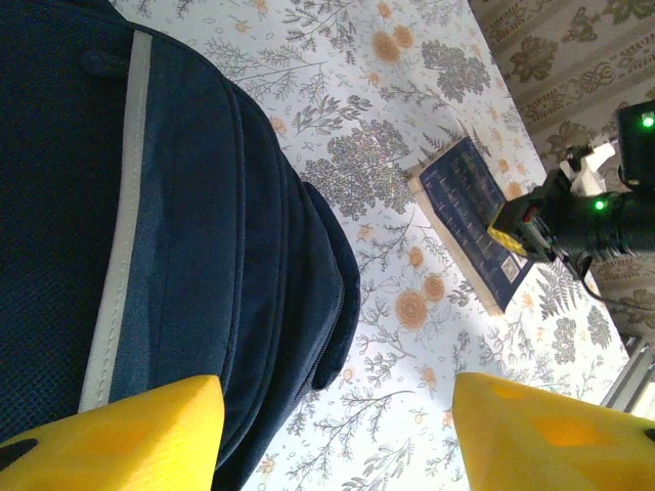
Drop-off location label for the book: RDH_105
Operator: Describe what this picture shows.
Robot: A large navy fabric bag and a dark blue book lie on a flowery cloth, with a black robotic gripper with green lights reaching in from the right and yellow gripper fingers at the bottom edge.
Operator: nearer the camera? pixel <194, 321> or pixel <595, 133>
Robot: pixel <194, 321>
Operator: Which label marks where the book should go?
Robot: The book should go to the location labelled RDH_105.
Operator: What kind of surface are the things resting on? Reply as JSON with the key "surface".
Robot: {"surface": "table with a floral covering"}
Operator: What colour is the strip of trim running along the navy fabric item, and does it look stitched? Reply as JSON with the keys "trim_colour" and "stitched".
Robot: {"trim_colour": "light grey", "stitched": true}
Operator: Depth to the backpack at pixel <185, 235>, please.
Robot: 7.6 inches
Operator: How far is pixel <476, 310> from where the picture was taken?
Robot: 17.6 inches
